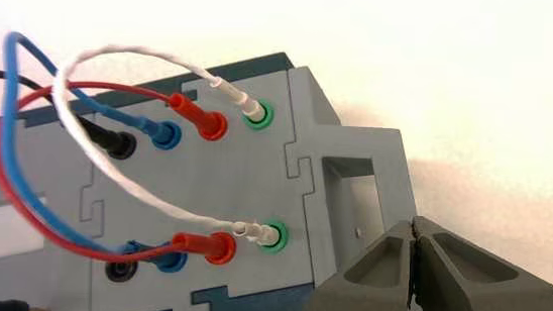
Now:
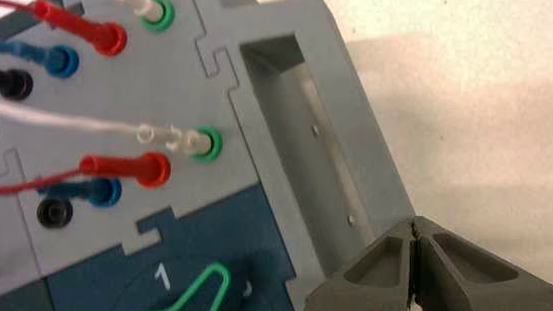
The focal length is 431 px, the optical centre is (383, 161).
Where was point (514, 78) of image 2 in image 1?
out of view
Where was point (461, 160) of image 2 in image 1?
out of view
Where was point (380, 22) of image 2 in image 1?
out of view
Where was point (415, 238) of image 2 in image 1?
on the gripper
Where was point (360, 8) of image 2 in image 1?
out of view
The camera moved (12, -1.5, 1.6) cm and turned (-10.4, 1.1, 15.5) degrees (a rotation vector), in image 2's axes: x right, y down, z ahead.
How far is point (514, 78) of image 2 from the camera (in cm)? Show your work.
In image 1: out of view, so can't triangulate
Depth by eye ≈ 22.8 cm
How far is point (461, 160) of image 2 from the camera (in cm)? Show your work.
In image 1: out of view, so can't triangulate
Depth by eye ≈ 22.9 cm
